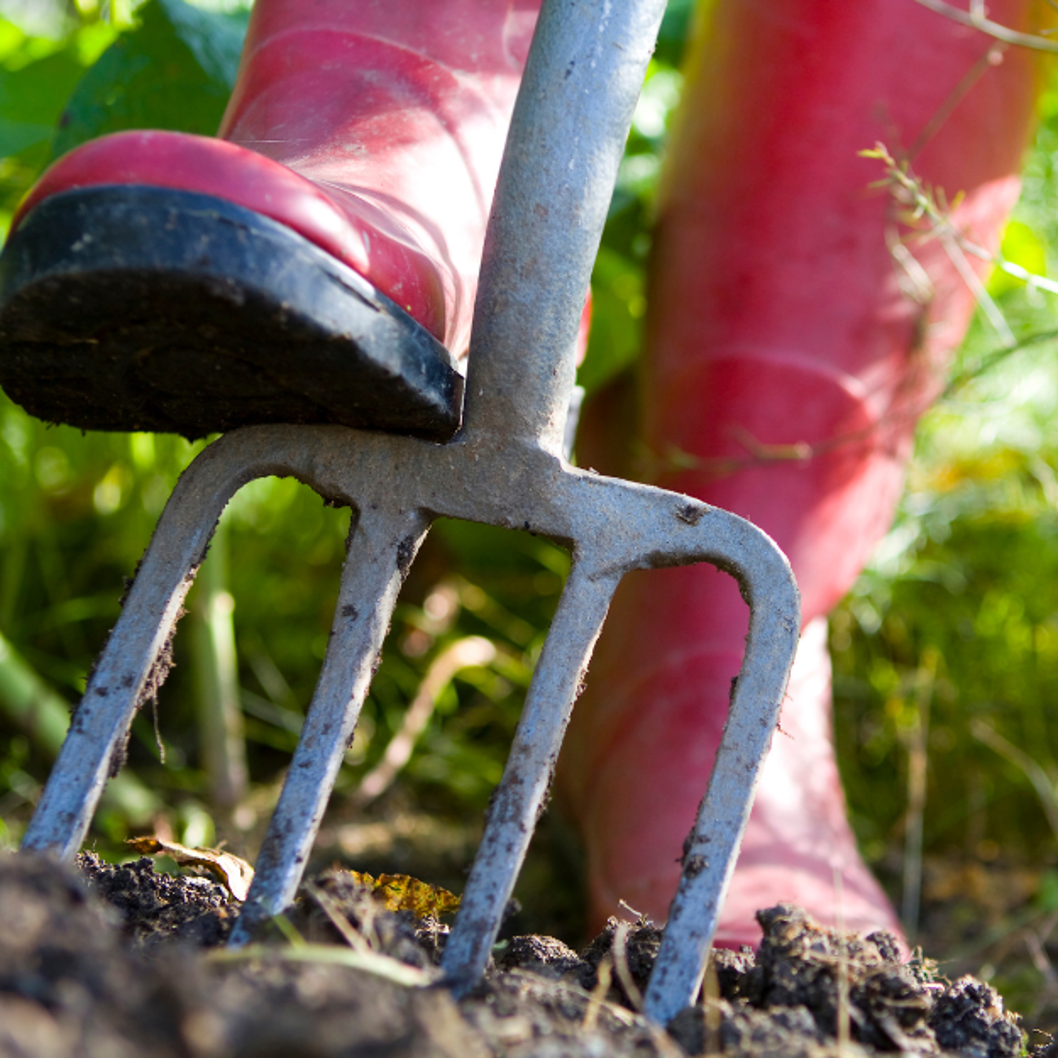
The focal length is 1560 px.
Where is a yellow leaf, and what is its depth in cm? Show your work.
Location: (408, 894)
Endpoints: (349, 872), (457, 908)
Span in the image = sqrt((457 - 349)^2 + (908 - 872)^2) = 114 px
Real span: about 3.3 cm
Distance from the camera = focal length * real span / span in the image = 1560 * 3.3 / 114 = 45.2 cm
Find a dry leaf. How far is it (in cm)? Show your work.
Location: (202, 860)
Endpoints: (129, 838), (253, 879)
Span in the image = sqrt((253 - 129)^2 + (879 - 838)^2) = 131 px
Real span: about 3.8 cm
Distance from the camera = focal length * real span / span in the image = 1560 * 3.8 / 131 = 45.3 cm
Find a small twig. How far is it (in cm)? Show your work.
Location: (918, 798)
Endpoints: (908, 940), (931, 649)
Span in the image = sqrt((931 - 908)^2 + (940 - 649)^2) = 292 px
Real span: about 13.1 cm
Distance from the camera = focal length * real span / span in the image = 1560 * 13.1 / 292 = 70.0 cm
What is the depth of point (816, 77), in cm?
60.4
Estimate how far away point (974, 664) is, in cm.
80.1
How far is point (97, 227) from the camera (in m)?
0.38
